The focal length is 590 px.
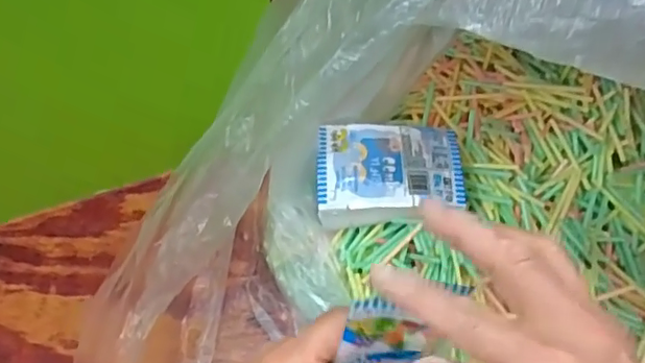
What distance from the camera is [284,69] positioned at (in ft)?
0.963

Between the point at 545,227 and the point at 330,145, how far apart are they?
0.168 metres

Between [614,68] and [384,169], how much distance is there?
0.646 ft

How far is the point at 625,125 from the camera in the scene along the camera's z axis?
17.88 inches

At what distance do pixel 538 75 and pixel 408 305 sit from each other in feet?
1.001

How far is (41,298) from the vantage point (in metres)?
0.443

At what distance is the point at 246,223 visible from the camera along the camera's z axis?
476 millimetres

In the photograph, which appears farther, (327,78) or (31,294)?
(31,294)

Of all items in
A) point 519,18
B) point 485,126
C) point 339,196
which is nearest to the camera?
point 519,18

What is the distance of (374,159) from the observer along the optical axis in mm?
427

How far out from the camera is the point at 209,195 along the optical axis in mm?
333

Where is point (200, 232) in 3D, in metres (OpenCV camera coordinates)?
(-0.071, 0.029, 0.338)

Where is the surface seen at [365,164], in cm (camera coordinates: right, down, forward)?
(3.1, -1.2, 42.5)

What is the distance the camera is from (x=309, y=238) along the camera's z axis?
1.411 ft

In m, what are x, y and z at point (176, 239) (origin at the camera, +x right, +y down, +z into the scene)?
(-0.085, 0.034, 0.341)

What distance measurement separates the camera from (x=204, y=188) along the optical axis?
1.089 ft

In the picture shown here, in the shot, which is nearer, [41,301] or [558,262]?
[558,262]

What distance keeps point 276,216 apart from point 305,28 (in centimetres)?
18.5

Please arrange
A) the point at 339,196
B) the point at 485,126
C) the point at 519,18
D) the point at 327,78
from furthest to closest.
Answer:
1. the point at 485,126
2. the point at 339,196
3. the point at 327,78
4. the point at 519,18

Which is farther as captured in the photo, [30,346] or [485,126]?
[485,126]

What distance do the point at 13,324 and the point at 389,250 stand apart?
0.942ft

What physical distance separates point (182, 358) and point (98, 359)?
0.085 meters

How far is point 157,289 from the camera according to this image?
373 mm
